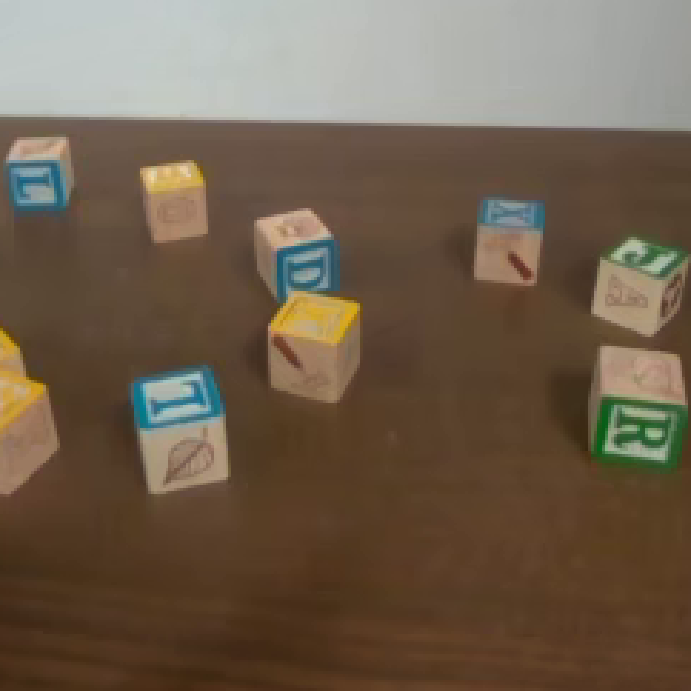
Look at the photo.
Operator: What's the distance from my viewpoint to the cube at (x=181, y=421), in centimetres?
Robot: around 32.5 cm
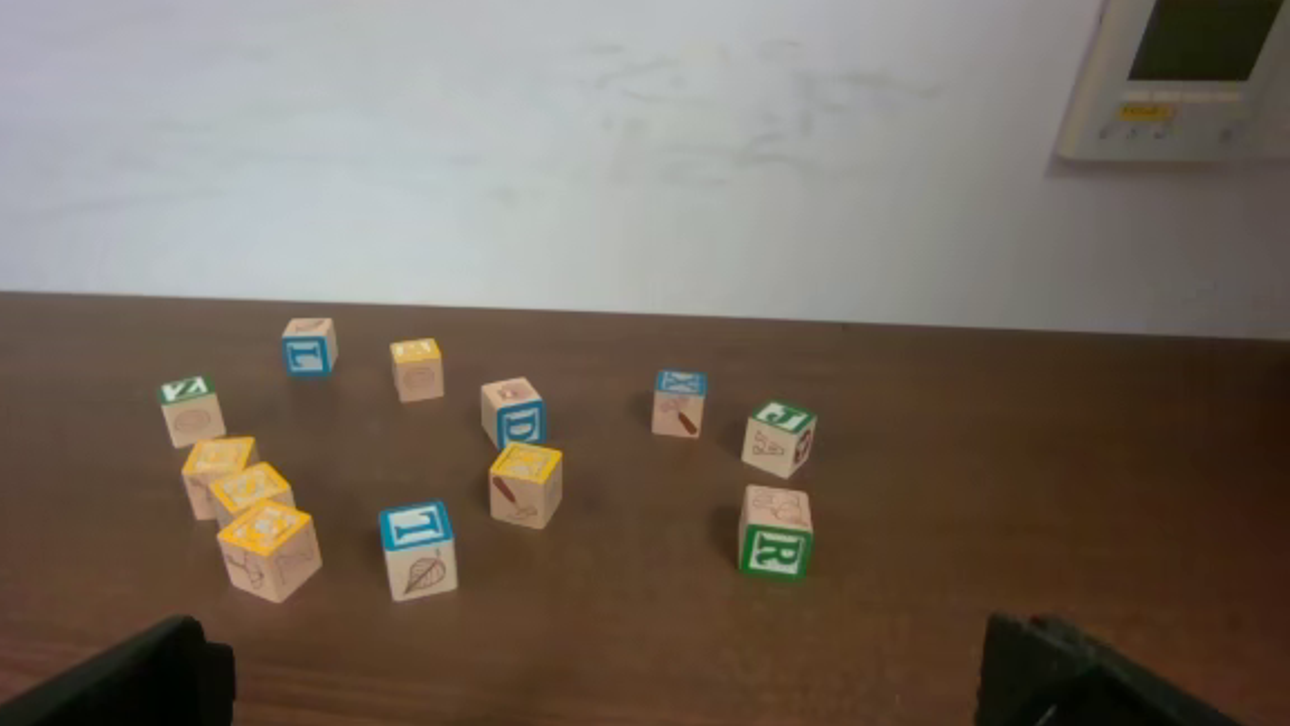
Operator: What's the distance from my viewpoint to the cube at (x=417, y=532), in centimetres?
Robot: around 32.7 cm
